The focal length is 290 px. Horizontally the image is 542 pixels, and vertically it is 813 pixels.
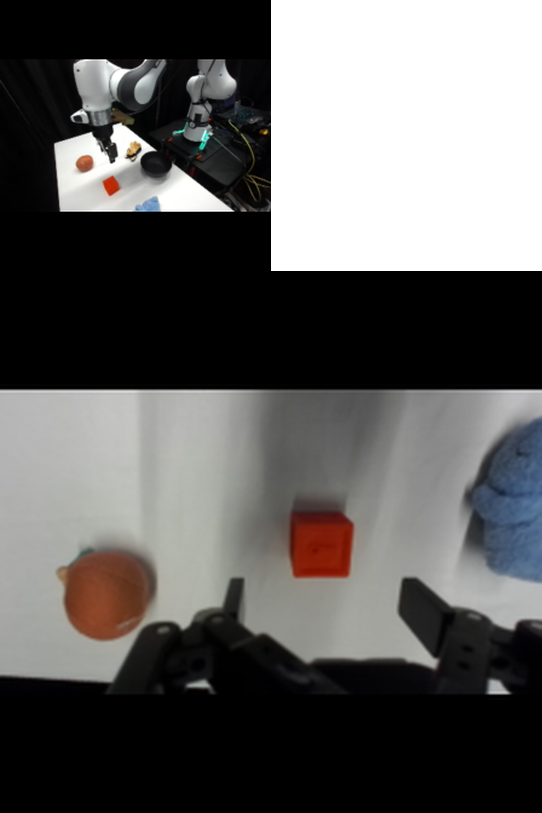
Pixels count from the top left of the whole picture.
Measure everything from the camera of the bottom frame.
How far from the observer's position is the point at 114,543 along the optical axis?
34.0 cm

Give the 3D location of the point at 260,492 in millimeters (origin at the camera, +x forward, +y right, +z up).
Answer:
(320, -13, 58)

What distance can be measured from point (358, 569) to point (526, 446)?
192 mm

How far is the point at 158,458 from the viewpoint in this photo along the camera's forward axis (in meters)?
0.308

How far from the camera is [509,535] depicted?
0.276 metres

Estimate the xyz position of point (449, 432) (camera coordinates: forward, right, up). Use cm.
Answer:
(29.8, 18.0, 11.6)

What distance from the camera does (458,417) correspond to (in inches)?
11.56

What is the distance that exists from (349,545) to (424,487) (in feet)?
0.376

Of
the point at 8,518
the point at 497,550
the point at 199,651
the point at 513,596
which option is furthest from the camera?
the point at 513,596

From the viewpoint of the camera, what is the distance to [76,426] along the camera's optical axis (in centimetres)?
29.7

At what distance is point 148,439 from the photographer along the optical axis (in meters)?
0.302

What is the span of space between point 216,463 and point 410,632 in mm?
321

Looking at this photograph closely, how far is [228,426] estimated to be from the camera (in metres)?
0.298

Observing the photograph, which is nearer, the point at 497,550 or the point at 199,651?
the point at 199,651

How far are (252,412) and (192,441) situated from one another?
69 millimetres

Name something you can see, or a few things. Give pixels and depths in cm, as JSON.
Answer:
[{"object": "red cube", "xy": [322, 543], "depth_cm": 28.5}]

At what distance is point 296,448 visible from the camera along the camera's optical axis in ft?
0.999

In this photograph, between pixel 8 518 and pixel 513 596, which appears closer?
pixel 8 518
